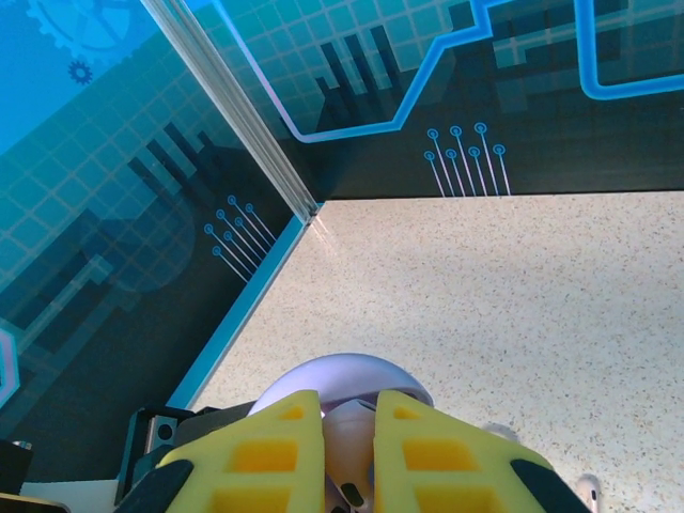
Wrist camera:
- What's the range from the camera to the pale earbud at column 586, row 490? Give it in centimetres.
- approx. 36.6 cm
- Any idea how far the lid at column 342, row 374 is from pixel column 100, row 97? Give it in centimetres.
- approx. 66.4 cm
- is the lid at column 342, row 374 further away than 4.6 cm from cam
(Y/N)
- Y
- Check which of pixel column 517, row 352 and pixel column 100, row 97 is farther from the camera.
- pixel column 100, row 97
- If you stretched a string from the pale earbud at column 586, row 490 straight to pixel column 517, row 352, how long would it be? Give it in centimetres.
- approx. 15.2 cm
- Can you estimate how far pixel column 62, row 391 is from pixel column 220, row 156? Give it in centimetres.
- approx. 44.8 cm
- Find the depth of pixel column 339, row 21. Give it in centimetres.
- approx. 56.3 cm
